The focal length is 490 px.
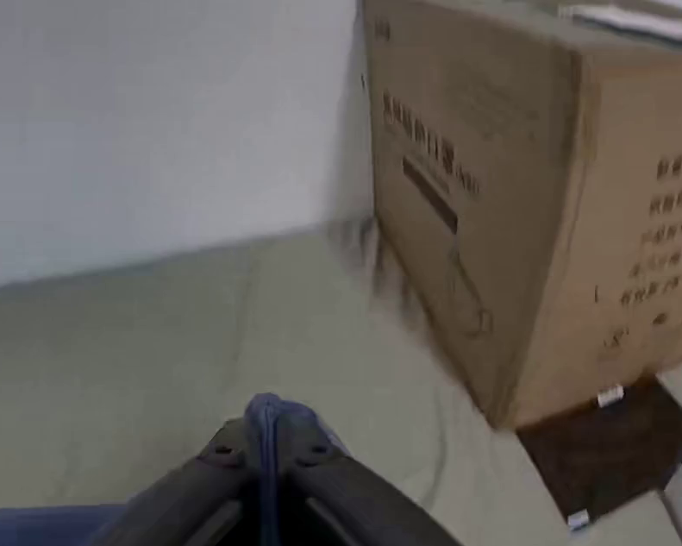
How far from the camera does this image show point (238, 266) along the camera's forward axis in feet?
3.202

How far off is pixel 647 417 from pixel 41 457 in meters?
0.896

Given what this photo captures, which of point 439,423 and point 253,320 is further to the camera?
point 253,320

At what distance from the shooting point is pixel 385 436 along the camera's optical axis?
655 millimetres

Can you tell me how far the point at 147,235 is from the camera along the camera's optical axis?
0.990 metres

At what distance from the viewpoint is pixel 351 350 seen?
786mm

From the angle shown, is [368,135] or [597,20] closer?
[597,20]

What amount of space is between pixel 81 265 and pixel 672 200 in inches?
42.50

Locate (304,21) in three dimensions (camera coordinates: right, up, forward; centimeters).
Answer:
(-5.7, 46.5, 82.7)

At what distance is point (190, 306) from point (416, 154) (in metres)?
0.488

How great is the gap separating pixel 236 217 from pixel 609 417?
2.628ft

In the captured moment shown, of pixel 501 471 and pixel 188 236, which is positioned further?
pixel 188 236

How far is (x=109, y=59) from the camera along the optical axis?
0.761 meters

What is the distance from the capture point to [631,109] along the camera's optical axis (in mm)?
392

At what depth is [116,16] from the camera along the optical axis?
721 mm

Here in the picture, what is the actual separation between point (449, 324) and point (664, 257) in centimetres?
35.0

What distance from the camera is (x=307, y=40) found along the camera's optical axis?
852mm

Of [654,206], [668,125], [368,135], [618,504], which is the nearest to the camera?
[668,125]

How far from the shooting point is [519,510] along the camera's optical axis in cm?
55.2

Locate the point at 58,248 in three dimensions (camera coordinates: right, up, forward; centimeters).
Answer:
(-61.3, 4.3, 94.6)

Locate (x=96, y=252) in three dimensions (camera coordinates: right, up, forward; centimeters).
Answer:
(-53.2, 3.8, 97.7)

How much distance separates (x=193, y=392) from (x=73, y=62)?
624 mm

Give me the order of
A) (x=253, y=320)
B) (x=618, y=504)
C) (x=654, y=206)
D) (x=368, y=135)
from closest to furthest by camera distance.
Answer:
(x=654, y=206), (x=618, y=504), (x=253, y=320), (x=368, y=135)
